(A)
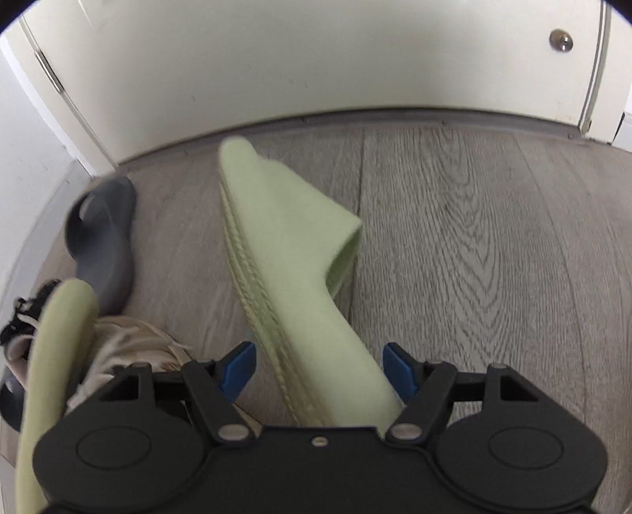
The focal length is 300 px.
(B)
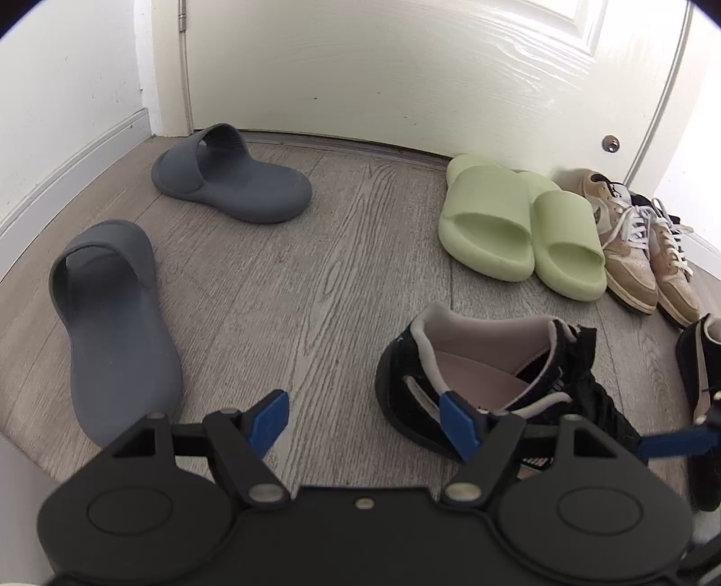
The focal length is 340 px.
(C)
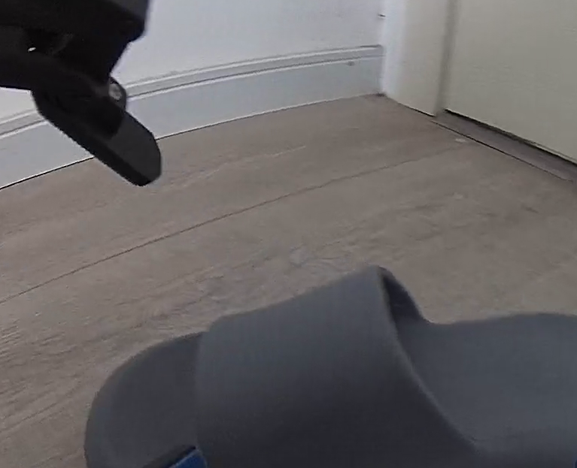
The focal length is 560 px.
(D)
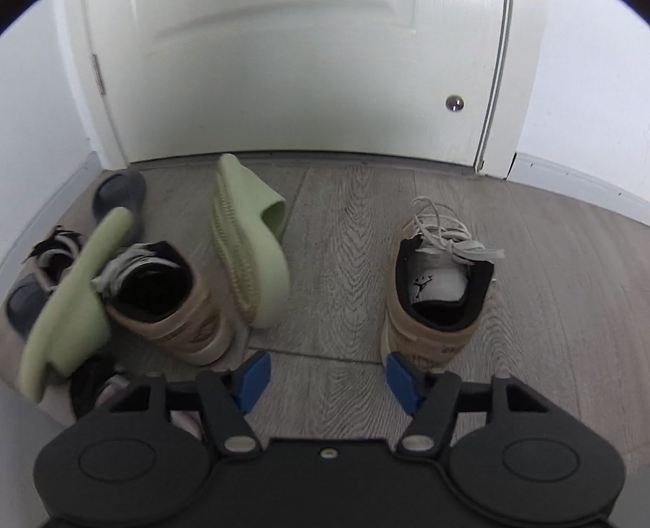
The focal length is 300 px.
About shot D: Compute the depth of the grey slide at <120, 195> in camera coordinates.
450 millimetres.
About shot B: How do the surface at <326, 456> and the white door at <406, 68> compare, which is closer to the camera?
The surface at <326, 456>.
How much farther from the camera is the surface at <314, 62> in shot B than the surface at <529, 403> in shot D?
323 millimetres.
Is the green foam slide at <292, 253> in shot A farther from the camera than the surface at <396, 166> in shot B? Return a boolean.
False
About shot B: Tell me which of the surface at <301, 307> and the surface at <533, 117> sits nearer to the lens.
The surface at <301, 307>.
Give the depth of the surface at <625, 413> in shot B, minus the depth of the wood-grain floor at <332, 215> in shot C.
-182 millimetres.
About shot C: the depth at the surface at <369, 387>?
178 millimetres.
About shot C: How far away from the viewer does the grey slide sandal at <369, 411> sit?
178 millimetres.
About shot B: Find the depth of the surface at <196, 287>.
291 millimetres.
